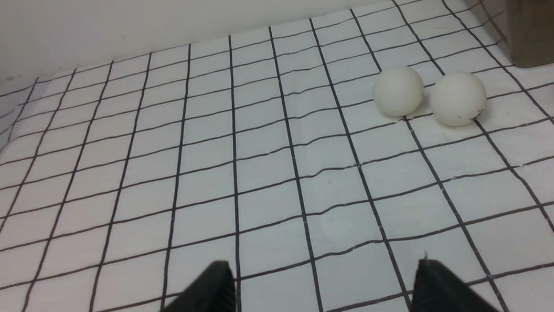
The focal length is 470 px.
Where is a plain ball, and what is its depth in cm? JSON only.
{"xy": [398, 89], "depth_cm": 37.2}
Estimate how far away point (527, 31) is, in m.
0.374
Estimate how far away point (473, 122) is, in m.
0.369
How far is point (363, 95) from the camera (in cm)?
42.5
